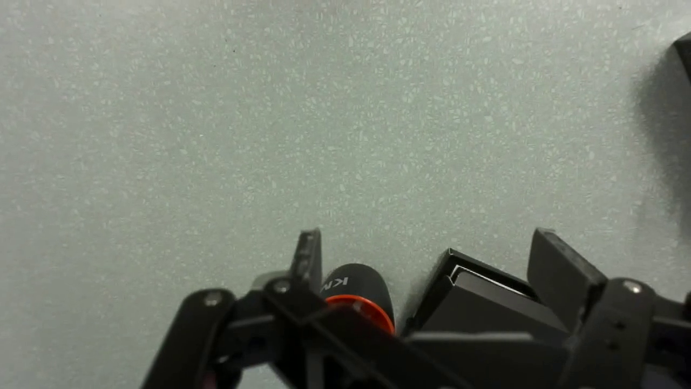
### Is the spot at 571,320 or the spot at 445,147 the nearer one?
the spot at 571,320

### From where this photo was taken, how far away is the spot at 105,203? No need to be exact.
474 millimetres

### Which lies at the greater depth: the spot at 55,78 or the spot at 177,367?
the spot at 55,78

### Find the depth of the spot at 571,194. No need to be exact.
402 millimetres

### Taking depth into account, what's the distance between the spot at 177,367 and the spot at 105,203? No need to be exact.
465 millimetres

